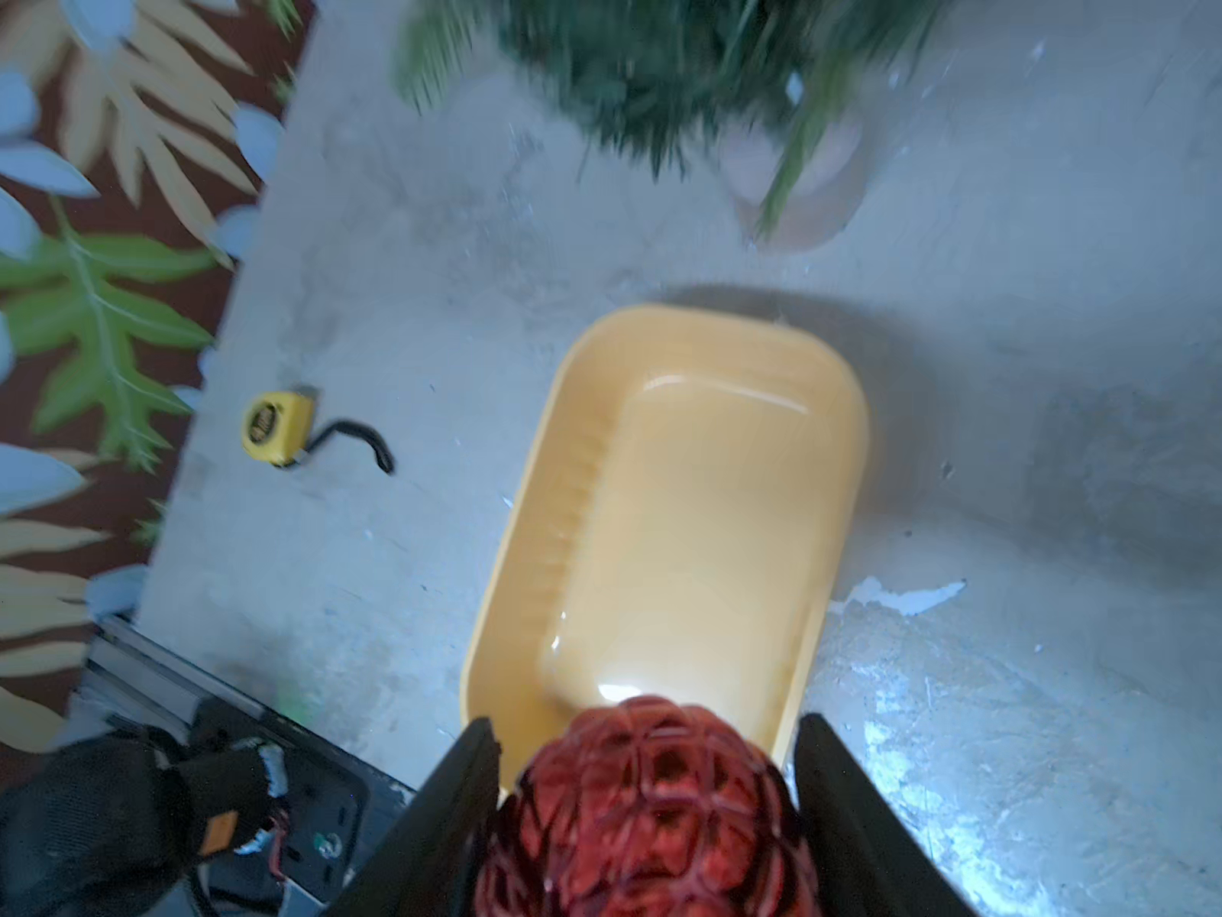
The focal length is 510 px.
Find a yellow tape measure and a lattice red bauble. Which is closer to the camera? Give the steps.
Yellow tape measure: pixel (273, 417), depth ≈ 44.6 cm
Lattice red bauble: pixel (653, 801), depth ≈ 7.3 cm
Comparison: 7.3 < 44.6
Closer: lattice red bauble
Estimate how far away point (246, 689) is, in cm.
43.0
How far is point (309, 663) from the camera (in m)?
0.41
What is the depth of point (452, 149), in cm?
45.6
